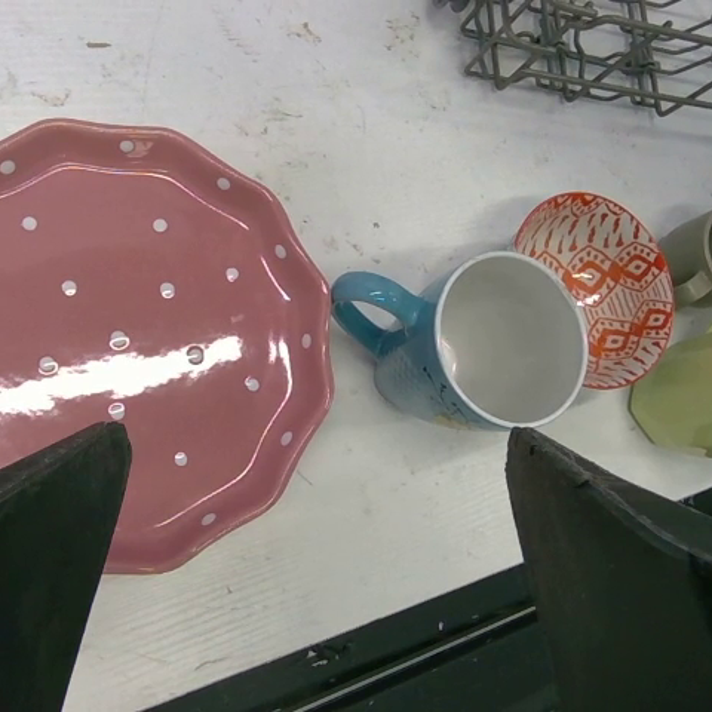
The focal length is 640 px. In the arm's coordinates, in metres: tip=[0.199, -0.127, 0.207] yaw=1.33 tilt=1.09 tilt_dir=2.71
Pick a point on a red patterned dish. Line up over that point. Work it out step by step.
Red patterned dish: pixel (588, 238)
Going straight down, the gripper lands at: (209, 453)
Error right in the image ≈ 0.238 m
Error up in the image ≈ 0.143 m
Image right, in the arm's axes = (cos(yaw), sin(yaw)) = (cos(1.33), sin(1.33)) = (0.238, 0.971)
Image up, in the arm's axes = (-sin(yaw), cos(yaw)) = (-0.971, 0.238)
Move = error right · image right + error up · image up = 0.238 · (0.238, 0.971) + 0.143 · (-0.971, 0.238) = (-0.082, 0.265) m
Target = tip + move = (0.199, -0.127) + (-0.082, 0.265) = (0.117, 0.138) m
Length of the move = √((-0.082)² + 0.265²) = 0.277 m
Lined up before the move (within 0.02 m)? 0.277 ≥ 0.02, so no
